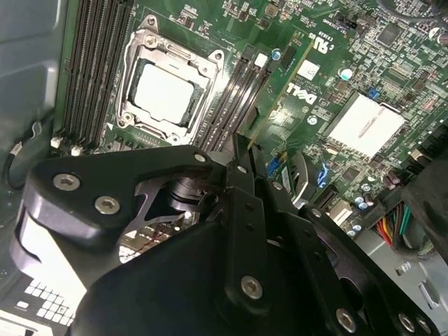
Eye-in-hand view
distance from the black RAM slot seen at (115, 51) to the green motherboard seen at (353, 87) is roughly 7.5 inches
